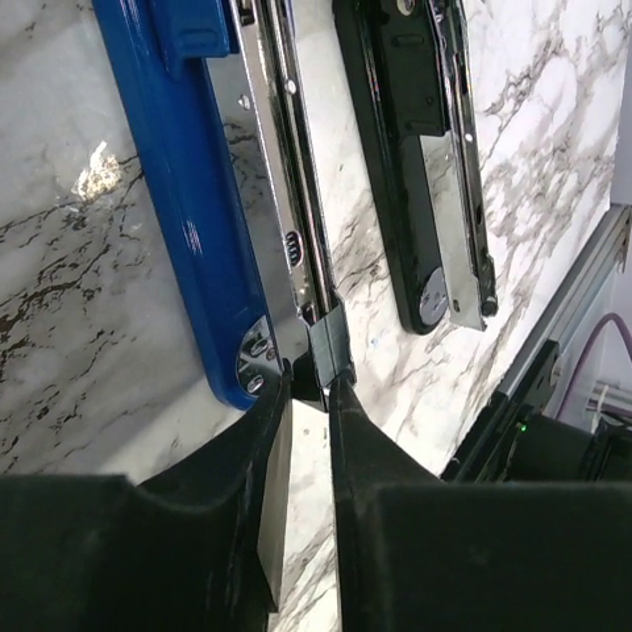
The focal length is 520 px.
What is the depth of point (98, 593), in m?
0.033
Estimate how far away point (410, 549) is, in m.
0.031
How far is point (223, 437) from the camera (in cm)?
9.6
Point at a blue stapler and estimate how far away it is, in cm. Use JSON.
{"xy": [204, 69], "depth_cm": 11.6}
